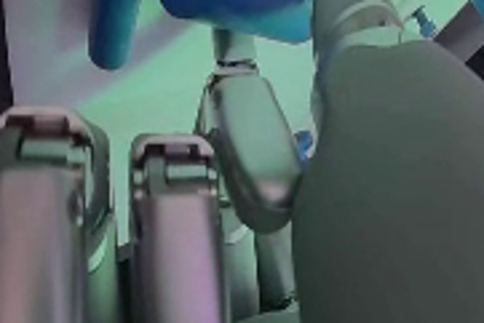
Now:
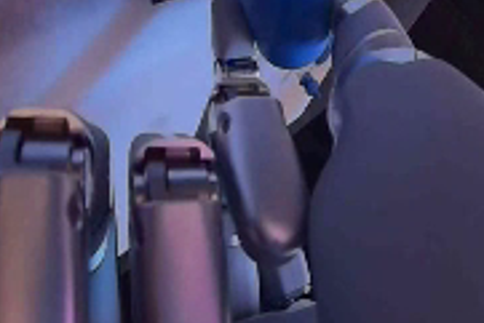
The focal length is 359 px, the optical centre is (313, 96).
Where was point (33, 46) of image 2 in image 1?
[199, 27]
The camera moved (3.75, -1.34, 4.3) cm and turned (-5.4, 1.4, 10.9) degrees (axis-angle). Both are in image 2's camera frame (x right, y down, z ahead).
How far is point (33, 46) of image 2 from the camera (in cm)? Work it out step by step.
Match in image 1: (199, 27)
Lens distortion: too large to triangulate
Depth ~ 9.8 cm
